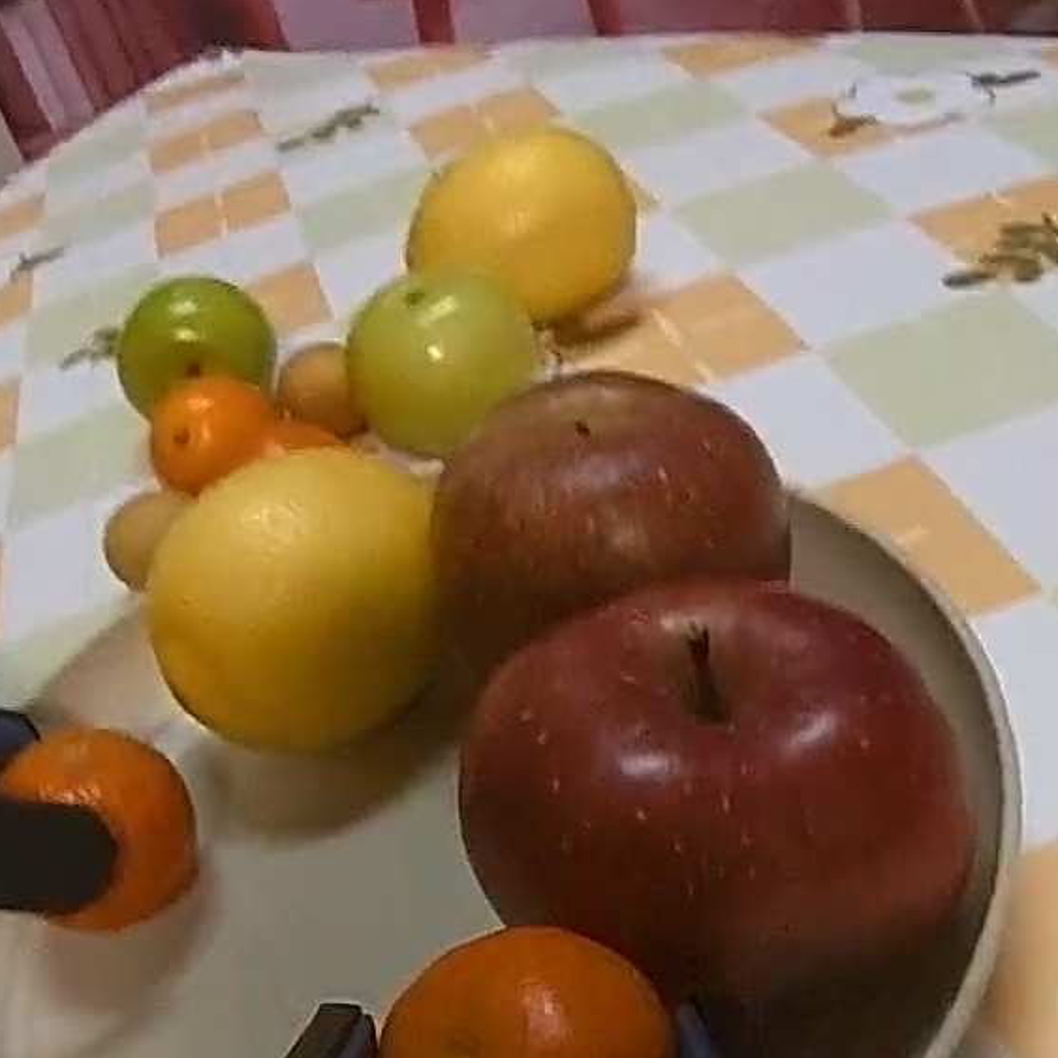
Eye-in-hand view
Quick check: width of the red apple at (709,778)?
6.2 cm.
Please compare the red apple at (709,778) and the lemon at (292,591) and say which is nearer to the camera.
The red apple.
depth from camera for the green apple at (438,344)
32.1 cm.
